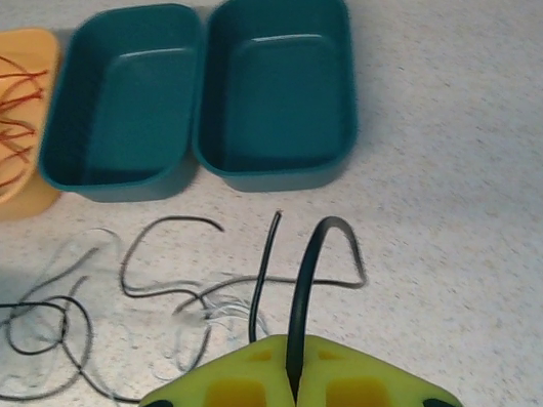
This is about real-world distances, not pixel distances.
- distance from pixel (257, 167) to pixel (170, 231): 11.8cm.
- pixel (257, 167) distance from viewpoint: 45.1cm.
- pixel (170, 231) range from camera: 44.1cm.
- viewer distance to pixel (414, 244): 39.1cm.
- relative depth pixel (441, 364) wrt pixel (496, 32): -13.0cm.
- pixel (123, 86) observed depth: 52.9cm.
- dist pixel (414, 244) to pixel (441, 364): 11.2cm.
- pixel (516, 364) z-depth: 33.5cm.
